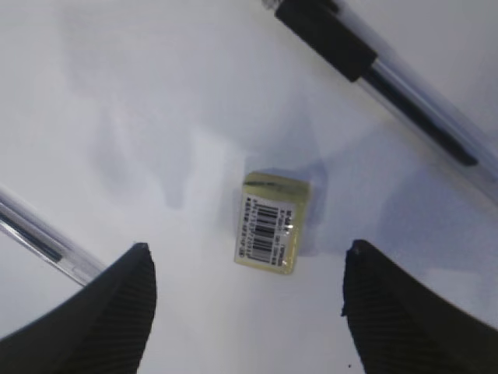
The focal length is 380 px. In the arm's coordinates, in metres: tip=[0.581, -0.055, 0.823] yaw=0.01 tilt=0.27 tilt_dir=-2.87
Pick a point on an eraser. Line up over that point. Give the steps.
Eraser: at (271, 223)
Spot straight below the gripper: (255, 230)
Gap right in the picture ≈ 0.006 m
Gap up in the picture ≈ 0.004 m
Picture right, in the arm's axes = (cos(yaw), sin(yaw)) = (cos(0.01), sin(0.01)) = (1.000, 0.010)
Picture up, in the arm's axes = (-sin(yaw), cos(yaw)) = (-0.010, 1.000)
Move = gap right · picture right + gap up · picture up = 0.006 · (1.000, 0.010) + 0.004 · (-0.010, 1.000) = (0.006, 0.004) m
Goal = tip + move = (0.581, -0.055) + (0.006, 0.004) = (0.587, -0.051) m
Distance to move = √(0.006² + 0.004²) = 0.007 m
Lined up to begin with (within 0.02 m)? 0.007 < 0.02, so yes
